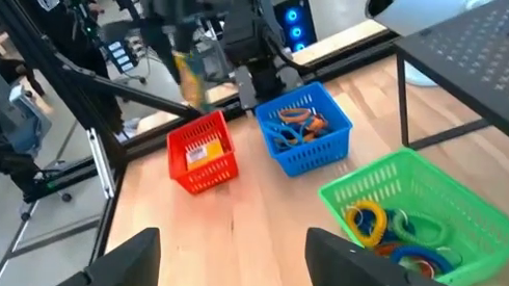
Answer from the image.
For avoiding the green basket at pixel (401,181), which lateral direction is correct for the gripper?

left

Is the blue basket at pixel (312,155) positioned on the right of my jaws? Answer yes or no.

Yes.

